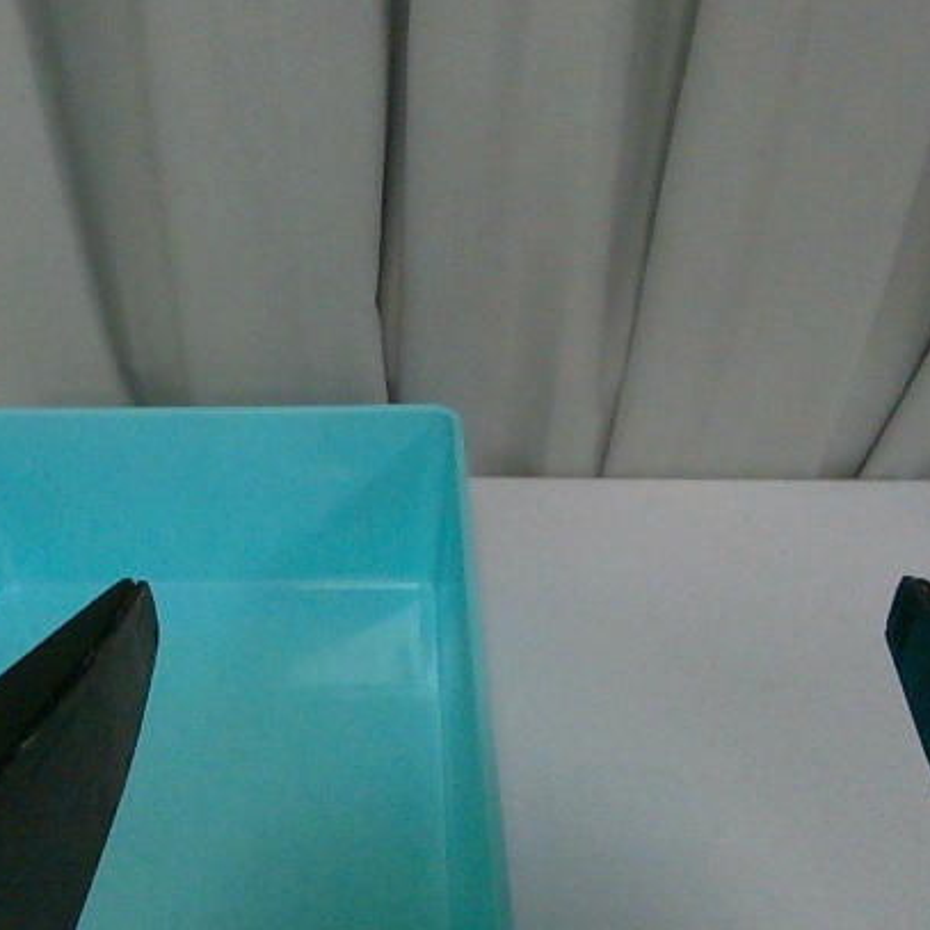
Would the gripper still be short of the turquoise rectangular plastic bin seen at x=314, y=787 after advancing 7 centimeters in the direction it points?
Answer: Yes.
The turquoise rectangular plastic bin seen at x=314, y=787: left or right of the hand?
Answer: Left.
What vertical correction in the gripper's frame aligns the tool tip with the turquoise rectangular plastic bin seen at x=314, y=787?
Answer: 24.6 centimeters down.
